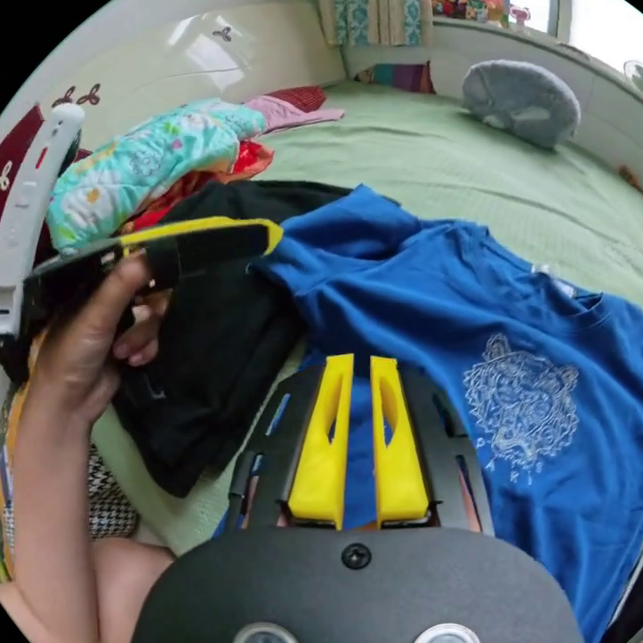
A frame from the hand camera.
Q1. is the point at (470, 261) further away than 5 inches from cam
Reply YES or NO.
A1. YES

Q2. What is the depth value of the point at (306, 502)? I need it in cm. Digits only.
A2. 5.6

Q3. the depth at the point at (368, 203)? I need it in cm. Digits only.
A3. 26.3

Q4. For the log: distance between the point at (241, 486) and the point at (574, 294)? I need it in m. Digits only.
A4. 0.358

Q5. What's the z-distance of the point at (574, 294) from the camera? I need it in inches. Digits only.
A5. 7.8

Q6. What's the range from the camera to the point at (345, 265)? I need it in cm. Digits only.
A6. 23.9

